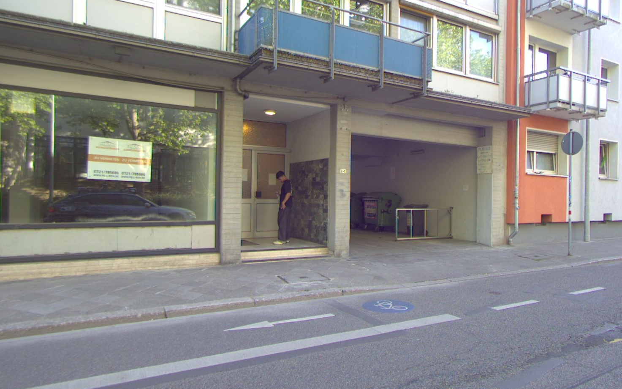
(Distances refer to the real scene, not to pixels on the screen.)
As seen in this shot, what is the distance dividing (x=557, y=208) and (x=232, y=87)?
10928mm

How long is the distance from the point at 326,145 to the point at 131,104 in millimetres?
4118

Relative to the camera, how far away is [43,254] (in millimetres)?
7064

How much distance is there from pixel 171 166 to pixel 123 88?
18.7ft

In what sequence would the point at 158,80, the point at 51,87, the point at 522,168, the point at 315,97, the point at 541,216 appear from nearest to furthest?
the point at 51,87 < the point at 158,80 < the point at 315,97 < the point at 522,168 < the point at 541,216

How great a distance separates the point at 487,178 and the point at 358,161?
7.02 metres

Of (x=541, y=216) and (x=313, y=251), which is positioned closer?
(x=313, y=251)

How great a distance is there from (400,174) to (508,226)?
452 centimetres

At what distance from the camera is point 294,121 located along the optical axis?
1128 cm

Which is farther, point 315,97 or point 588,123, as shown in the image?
point 588,123

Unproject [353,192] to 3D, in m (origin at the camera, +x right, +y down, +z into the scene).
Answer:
(1.71, -0.07, 16.47)

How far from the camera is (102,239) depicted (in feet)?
24.4

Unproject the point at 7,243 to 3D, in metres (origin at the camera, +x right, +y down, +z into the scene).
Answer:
(-4.78, 0.73, 6.85)

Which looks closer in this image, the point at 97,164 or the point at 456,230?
the point at 97,164

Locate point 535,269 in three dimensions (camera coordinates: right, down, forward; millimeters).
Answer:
(4836, 1542, 8682)

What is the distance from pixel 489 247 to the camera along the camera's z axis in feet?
36.1

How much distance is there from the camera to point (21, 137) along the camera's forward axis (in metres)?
11.2

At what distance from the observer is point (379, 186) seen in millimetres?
16840

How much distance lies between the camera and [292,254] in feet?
30.2

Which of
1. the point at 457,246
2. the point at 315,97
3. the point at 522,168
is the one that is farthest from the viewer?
the point at 522,168

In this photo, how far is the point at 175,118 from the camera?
9.51m

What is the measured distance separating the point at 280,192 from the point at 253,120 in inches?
91.4

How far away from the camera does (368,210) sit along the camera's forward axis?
15.5 m
